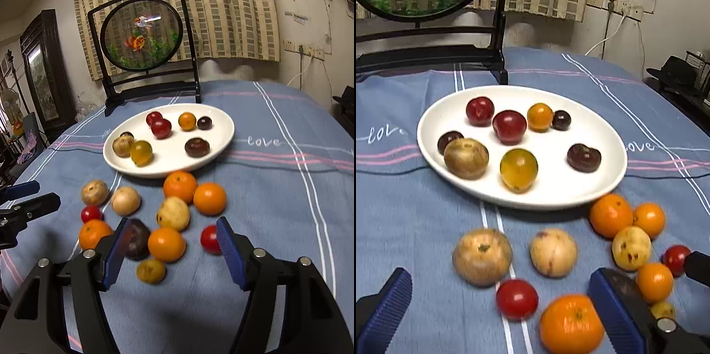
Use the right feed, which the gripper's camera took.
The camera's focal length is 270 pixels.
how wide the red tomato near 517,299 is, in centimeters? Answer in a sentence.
The red tomato near 517,299 measures 3.0 cm across.

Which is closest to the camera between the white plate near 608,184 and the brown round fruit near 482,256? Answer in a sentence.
Of the white plate near 608,184 and the brown round fruit near 482,256, nearest the camera position is the brown round fruit.

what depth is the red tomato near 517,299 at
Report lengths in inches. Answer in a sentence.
In this image, the depth of the red tomato near 517,299 is roughly 6.6 in.

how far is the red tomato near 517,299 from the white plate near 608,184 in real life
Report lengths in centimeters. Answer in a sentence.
distance from the white plate near 608,184 to the red tomato near 517,299 is roughly 15.7 cm

